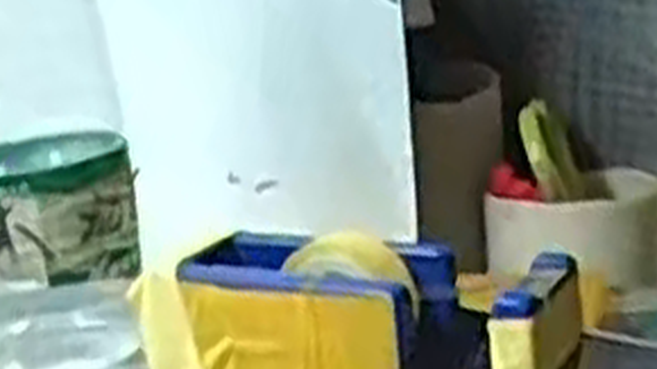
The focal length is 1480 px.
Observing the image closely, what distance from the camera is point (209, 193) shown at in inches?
27.60

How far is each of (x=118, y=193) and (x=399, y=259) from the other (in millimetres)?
97

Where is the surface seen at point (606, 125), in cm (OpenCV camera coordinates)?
(13.9, -2.9, 73.6)

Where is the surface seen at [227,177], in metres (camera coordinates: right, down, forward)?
(-0.047, -0.003, 0.695)

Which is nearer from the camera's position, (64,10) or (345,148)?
(64,10)

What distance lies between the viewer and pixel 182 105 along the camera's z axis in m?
0.702

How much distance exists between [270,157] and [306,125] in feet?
0.084

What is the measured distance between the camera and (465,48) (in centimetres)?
72.2

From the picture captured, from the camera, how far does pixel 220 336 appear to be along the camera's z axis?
18.17 inches

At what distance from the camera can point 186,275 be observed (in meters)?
0.464

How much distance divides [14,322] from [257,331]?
3.49 inches

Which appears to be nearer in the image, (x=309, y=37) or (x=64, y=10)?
(x=64, y=10)

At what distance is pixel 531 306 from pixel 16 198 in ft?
0.561

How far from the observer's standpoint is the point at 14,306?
48.5 cm

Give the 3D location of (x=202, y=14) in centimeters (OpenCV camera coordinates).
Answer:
(-5.8, -7.9, 69.0)

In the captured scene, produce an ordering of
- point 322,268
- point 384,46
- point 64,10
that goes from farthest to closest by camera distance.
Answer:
1. point 384,46
2. point 64,10
3. point 322,268

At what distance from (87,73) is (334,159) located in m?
0.182

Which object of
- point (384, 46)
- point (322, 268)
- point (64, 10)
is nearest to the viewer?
point (322, 268)

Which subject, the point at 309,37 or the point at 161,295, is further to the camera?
the point at 309,37

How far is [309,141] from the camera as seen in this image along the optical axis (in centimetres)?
67.5

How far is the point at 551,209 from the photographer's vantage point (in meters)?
0.659

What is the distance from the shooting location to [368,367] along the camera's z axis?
1.431 ft

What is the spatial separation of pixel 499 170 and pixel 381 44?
89mm
